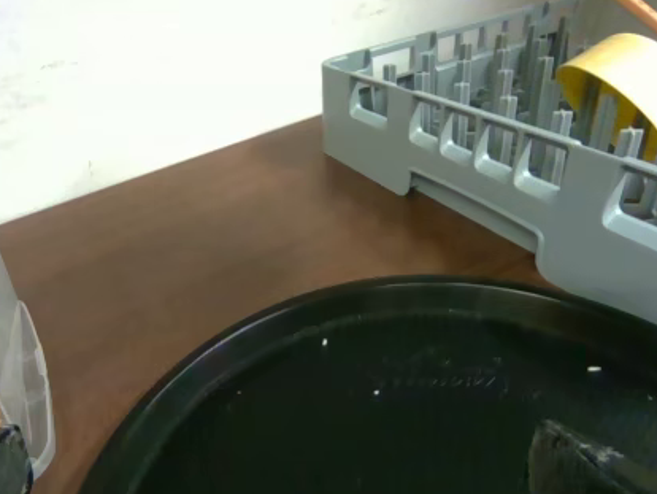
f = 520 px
* **the yellow bowl near (641, 72) in-plane end effector correction:** 27.7cm right / 3.6cm up.
* **end effector advance needed to reach the yellow bowl near (641, 72):** 35.0cm.
